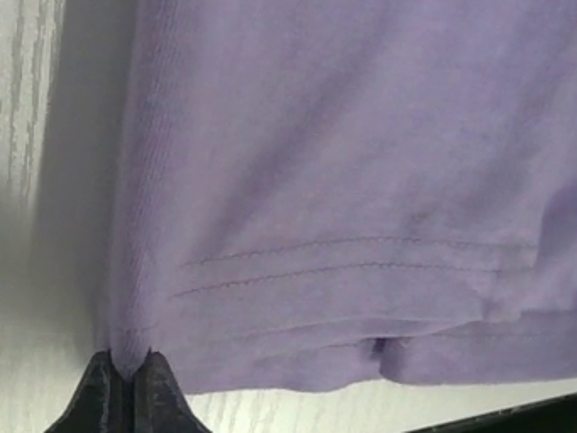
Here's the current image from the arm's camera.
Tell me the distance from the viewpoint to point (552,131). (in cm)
20
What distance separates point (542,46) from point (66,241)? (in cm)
12
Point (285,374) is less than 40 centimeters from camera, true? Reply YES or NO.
YES
